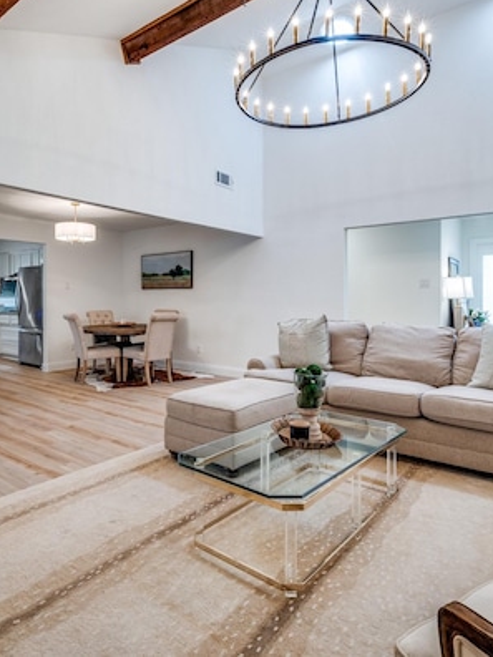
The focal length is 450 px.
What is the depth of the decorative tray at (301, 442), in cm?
235.2
